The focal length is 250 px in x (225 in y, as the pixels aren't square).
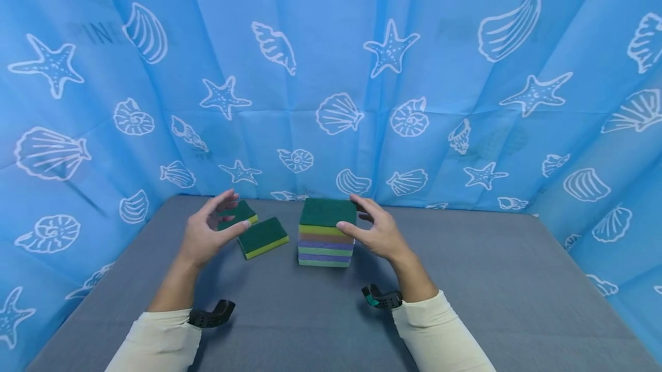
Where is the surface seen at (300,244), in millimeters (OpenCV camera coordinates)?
(-52, 129, 478)

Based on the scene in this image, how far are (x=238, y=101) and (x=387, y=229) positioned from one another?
0.391 meters

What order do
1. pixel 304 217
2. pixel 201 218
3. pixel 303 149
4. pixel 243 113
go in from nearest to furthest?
1. pixel 201 218
2. pixel 304 217
3. pixel 243 113
4. pixel 303 149

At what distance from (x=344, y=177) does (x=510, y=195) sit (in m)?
0.416

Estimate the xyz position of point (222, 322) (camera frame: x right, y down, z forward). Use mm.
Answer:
(-158, 233, 373)

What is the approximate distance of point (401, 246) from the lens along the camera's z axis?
0.386 meters

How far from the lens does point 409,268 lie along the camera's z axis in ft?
1.220

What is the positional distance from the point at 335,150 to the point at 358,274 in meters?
0.304

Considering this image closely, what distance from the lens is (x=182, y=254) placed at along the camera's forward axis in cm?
36.1

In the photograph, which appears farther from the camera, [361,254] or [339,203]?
[361,254]

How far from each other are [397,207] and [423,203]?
0.067 metres

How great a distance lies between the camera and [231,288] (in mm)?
492

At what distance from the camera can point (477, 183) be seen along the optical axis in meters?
0.585

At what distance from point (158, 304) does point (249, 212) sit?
0.287 meters

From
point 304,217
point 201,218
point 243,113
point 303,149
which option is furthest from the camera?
point 303,149

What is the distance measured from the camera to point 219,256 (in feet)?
1.762

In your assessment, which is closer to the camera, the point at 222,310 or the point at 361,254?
the point at 222,310

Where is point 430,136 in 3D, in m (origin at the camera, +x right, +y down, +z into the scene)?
(0.218, -0.113, 0.515)

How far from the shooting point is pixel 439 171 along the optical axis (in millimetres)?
584

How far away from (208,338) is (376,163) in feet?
1.633

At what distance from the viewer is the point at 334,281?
0.509m

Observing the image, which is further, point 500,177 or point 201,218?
point 500,177

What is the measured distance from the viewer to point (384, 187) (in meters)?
0.626
